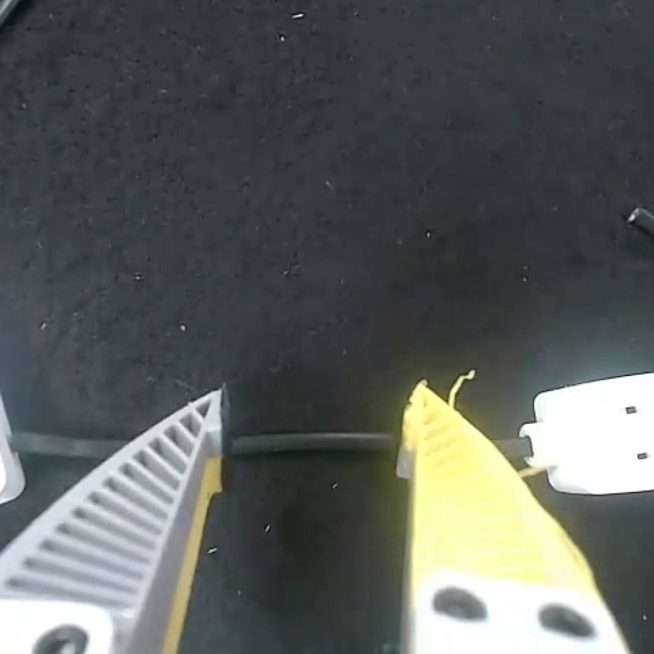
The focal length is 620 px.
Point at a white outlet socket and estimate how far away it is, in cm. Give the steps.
Position in the image: (638, 431)
Edges: (621, 376), (637, 491)
Size in the image = sqrt((637 - 621)^2 + (491 - 376)^2) = 116 px
True size ≈ 3.0 cm
Distance from the camera = focal length * true size / size in the image = 620 * 3.0 / 116 = 16.0 cm
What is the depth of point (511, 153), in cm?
21.1
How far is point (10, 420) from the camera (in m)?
0.160
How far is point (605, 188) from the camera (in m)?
0.213
